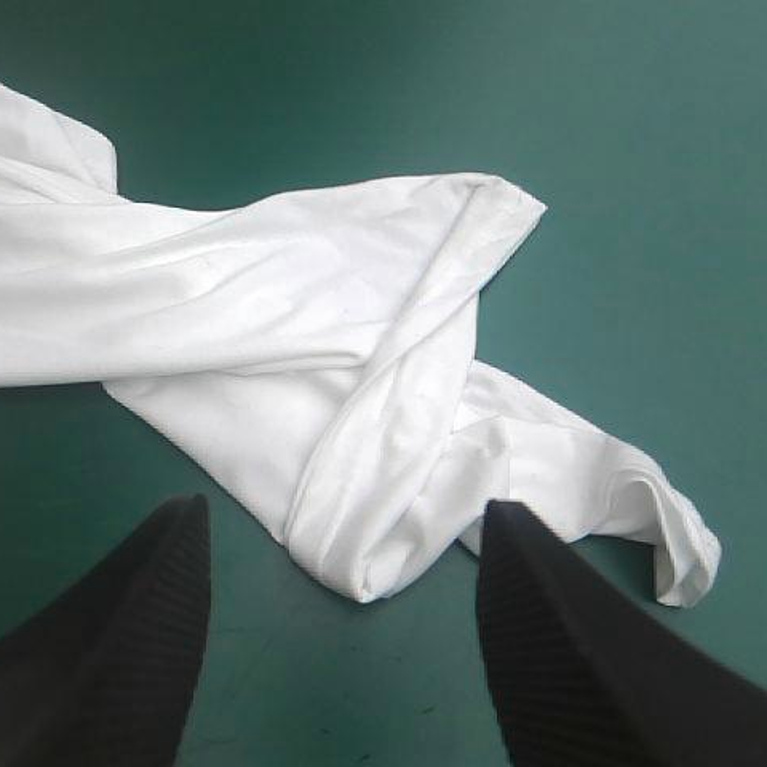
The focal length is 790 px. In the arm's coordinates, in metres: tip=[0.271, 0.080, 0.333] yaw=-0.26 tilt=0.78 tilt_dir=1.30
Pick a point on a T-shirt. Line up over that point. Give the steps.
T-shirt: pixel (224, 286)
Spot straight below the gripper: (323, 645)
Offset right in the image: about -0.055 m
Offset up in the image: about 0.171 m
Image right, in the arm's axes = (cos(yaw), sin(yaw)) = (cos(-0.26), sin(-0.26)) = (0.966, -0.257)
Image up, in the arm's axes = (-sin(yaw), cos(yaw)) = (0.257, 0.966)
Move = offset right * image right + offset up * image up = -0.055 * (0.966, -0.257) + 0.171 * (0.257, 0.966) = (-0.009, 0.179) m
New position = tip + move = (0.271, 0.080) + (-0.009, 0.179) = (0.262, 0.259) m
Length of the move = sqrt((-0.009)^2 + 0.179^2) = 0.179 m
Lined up before moving (within 0.02 m)? 0.179 >= 0.02, so no
